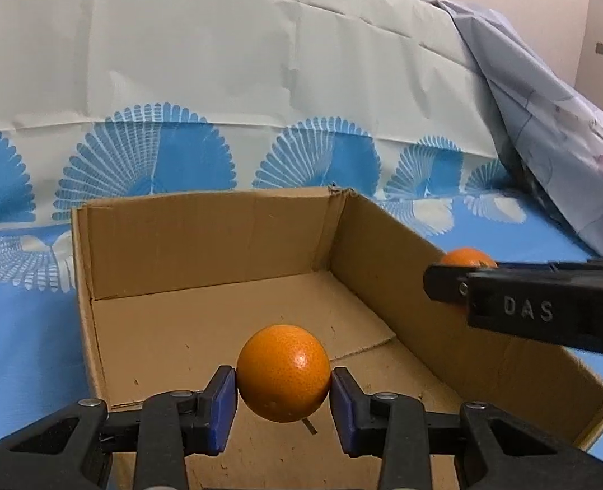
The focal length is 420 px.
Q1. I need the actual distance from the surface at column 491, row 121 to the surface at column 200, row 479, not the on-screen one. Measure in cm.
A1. 103.5

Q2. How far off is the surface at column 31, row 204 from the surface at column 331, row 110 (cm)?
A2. 50.4

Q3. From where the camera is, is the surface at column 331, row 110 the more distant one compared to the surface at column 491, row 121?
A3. no

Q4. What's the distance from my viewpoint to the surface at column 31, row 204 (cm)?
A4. 46.2

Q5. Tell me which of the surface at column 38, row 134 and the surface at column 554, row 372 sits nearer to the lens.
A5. surface at column 554, row 372

